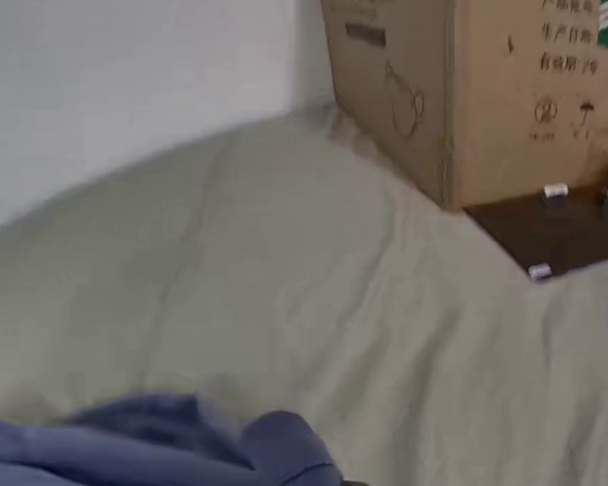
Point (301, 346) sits 15 inches from the camera.
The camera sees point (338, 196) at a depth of 23 inches.
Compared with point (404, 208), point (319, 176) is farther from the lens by 5 inches.
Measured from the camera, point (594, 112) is 18 inches away.
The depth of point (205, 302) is 18 inches.
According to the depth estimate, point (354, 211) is 22 inches from the camera.
